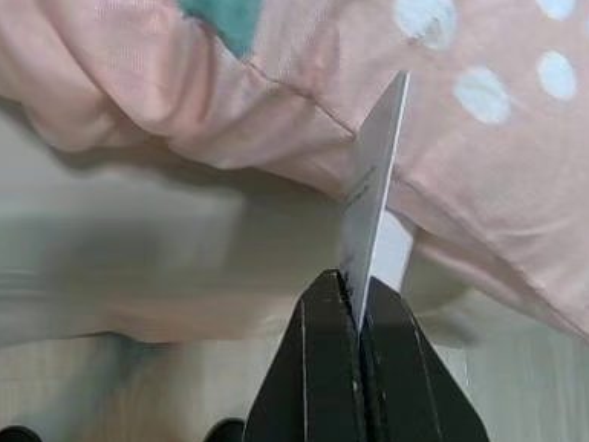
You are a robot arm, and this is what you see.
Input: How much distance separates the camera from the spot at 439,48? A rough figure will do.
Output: 16 cm
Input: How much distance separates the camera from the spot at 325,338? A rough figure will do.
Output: 8 cm
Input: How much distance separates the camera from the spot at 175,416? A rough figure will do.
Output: 65 cm
